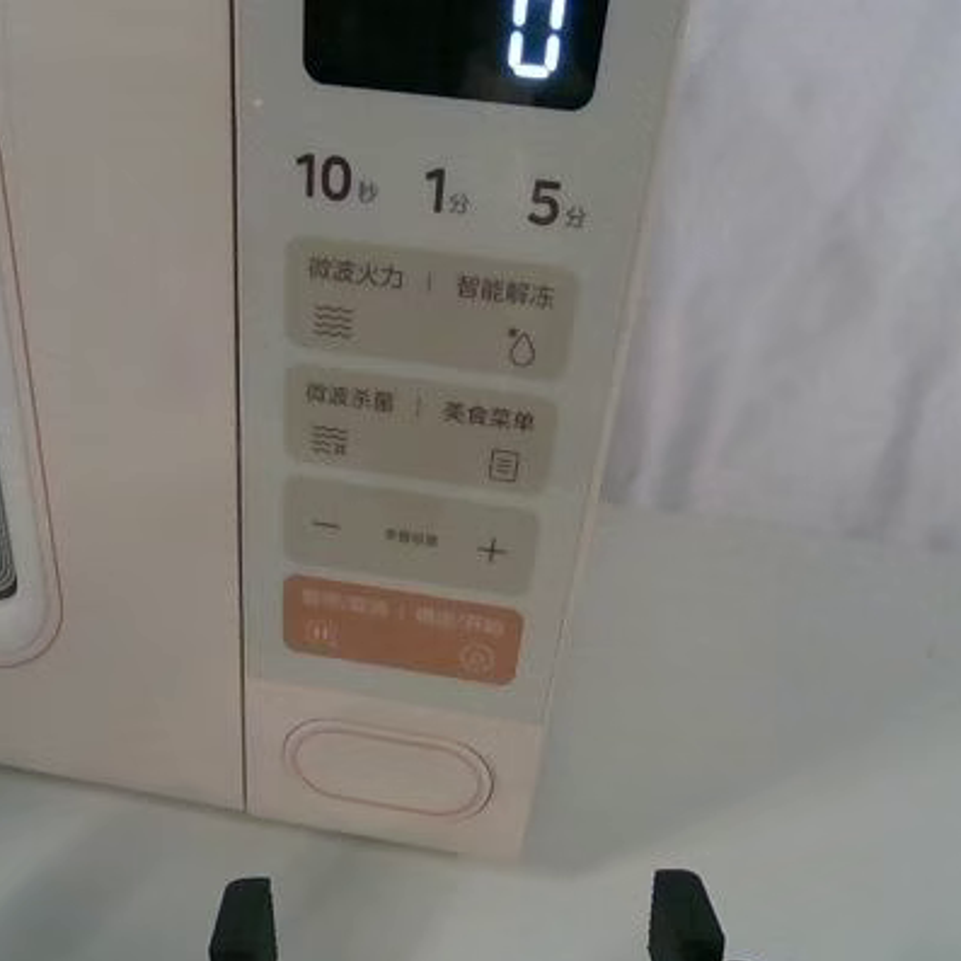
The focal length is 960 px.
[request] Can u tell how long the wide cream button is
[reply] 5.7 centimeters
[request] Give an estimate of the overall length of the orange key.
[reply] 5.9 centimeters
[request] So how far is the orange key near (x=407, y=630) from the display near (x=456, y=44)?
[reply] 12.6 centimeters
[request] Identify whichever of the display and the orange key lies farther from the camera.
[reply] The orange key
